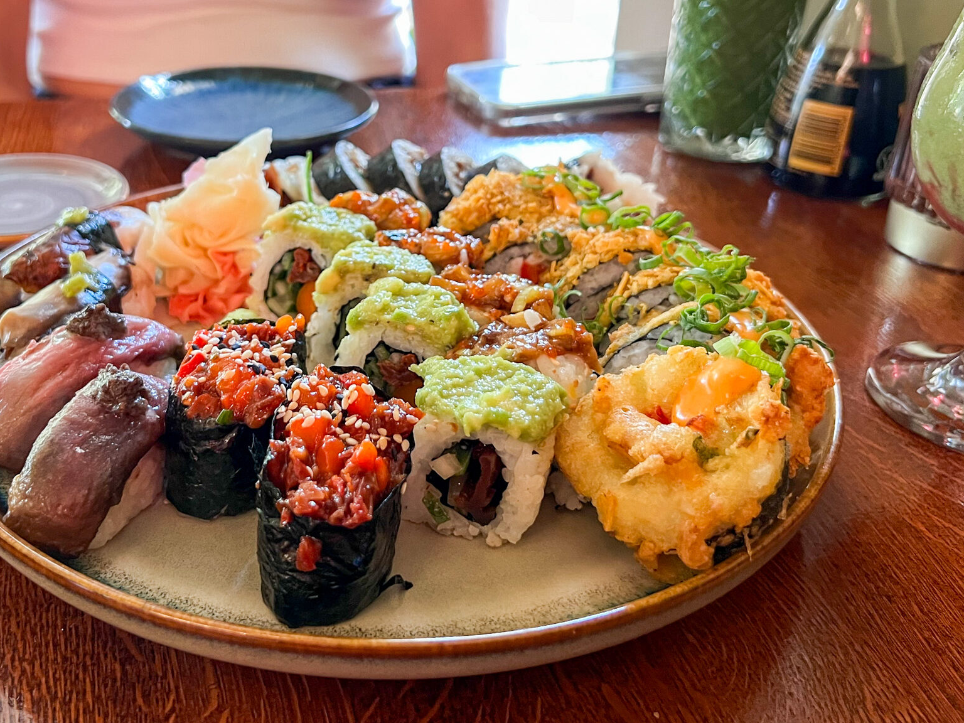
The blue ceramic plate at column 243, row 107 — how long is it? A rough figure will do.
16 centimeters
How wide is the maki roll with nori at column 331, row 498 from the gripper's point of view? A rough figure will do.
4 centimeters
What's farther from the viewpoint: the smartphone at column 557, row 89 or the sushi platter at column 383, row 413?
the smartphone
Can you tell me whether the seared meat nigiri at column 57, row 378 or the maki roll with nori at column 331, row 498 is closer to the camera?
the maki roll with nori
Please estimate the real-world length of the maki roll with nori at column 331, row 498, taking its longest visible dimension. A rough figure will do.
7 centimeters
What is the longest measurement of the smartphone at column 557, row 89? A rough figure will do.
14 centimeters
